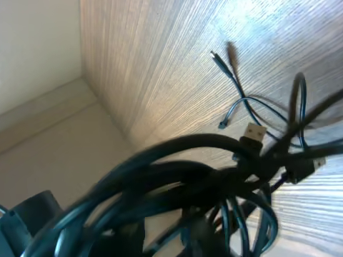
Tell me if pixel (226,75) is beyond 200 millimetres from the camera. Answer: yes
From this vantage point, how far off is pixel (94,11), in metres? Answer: roughly 0.480 metres
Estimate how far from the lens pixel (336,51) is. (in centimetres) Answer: roughly 19.2 centimetres
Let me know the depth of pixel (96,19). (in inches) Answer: roughly 19.5 inches
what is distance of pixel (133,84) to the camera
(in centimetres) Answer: roughly 53.0 centimetres
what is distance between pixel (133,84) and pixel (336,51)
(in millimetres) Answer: roughly 406 millimetres
